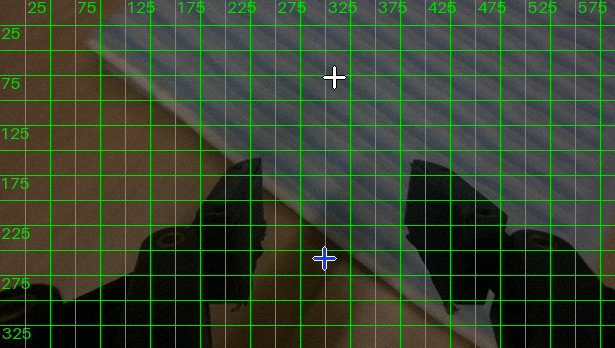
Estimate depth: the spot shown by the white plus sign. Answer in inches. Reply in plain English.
It's about 6.7 in away.

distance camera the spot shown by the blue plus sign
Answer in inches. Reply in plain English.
It's about 5.6 in away.

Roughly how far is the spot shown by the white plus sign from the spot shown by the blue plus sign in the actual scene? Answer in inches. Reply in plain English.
Roughly 3.8 in.

